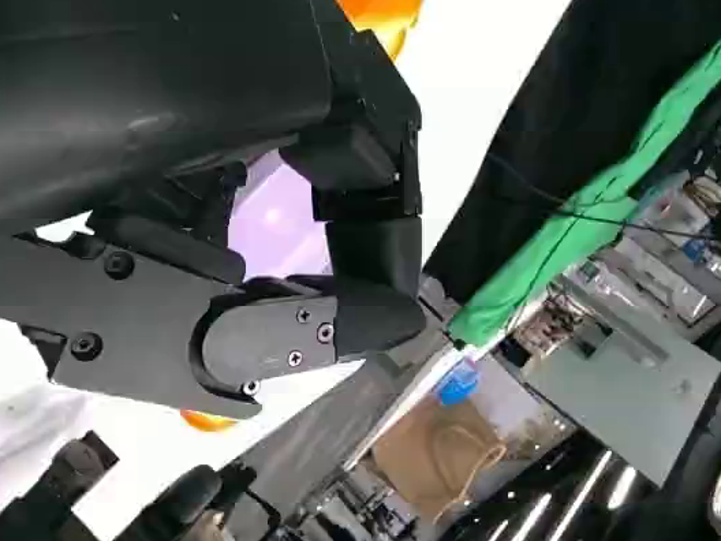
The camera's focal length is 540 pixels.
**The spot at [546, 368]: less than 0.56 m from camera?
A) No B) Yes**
A)

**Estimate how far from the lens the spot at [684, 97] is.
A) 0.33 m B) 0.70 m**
B)

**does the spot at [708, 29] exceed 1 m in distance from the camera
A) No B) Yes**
A)

